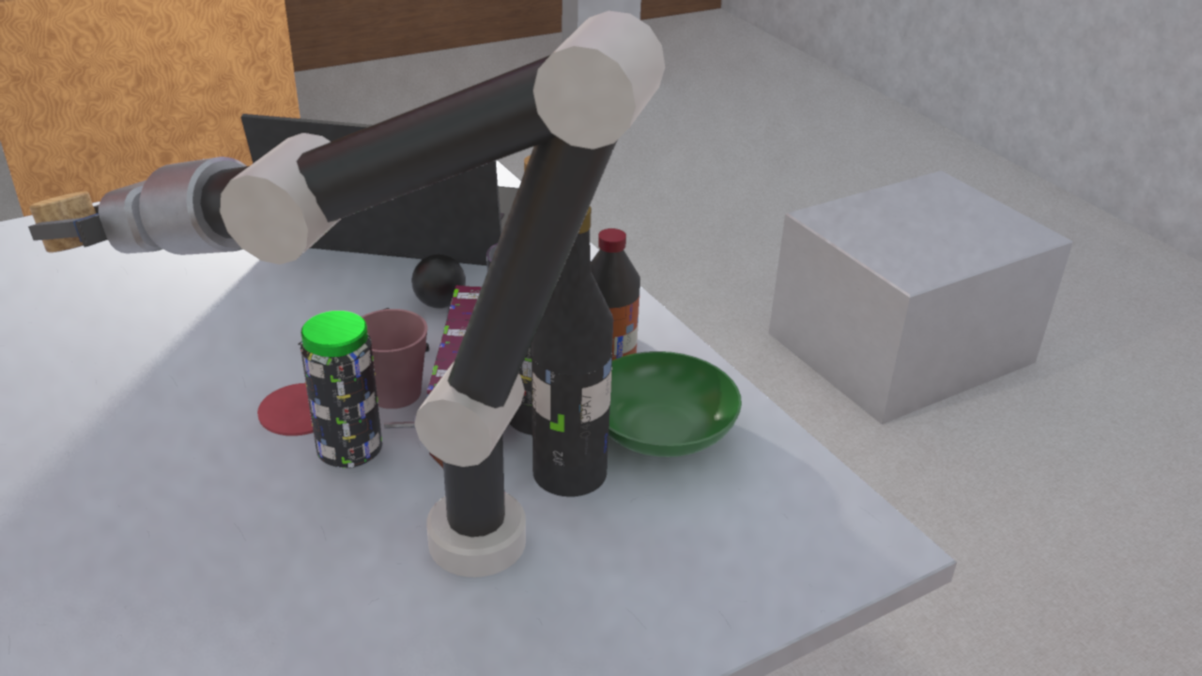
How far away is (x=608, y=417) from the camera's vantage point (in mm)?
1058

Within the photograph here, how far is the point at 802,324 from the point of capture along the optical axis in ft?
9.14

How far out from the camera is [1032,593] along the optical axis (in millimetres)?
2190

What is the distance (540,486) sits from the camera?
1.09 meters

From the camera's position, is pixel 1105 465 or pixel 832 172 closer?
pixel 1105 465

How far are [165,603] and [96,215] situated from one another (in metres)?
0.34

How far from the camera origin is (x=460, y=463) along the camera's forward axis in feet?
3.02

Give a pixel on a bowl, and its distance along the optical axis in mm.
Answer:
(670, 403), 1204 mm

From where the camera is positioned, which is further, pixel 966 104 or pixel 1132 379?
pixel 966 104

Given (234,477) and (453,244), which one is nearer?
(234,477)

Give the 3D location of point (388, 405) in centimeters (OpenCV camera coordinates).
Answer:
(-23.1, 7.3, 118.5)

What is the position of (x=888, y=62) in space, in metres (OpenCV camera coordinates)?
(1.136, -1.088, 4.309)

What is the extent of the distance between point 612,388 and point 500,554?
277 millimetres

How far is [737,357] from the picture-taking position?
284.1 centimetres

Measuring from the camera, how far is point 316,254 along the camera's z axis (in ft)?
4.78

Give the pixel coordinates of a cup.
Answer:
[400,363]

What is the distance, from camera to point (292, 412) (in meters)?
1.17

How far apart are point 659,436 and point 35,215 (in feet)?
2.06

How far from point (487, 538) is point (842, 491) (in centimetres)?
36.6
